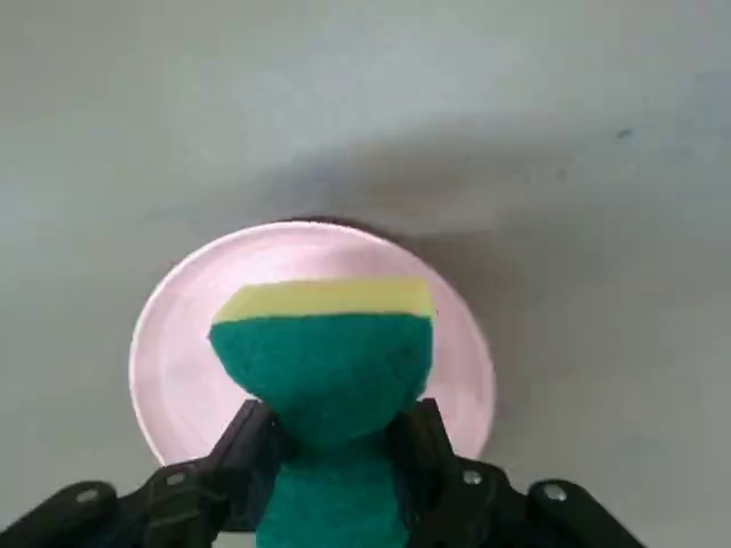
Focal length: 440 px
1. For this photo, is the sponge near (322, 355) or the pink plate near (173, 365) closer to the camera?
The sponge.
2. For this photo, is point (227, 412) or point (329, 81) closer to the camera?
Point (329, 81).
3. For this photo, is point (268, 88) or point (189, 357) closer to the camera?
Point (268, 88).
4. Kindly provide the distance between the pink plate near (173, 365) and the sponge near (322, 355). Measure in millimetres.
168 millimeters.
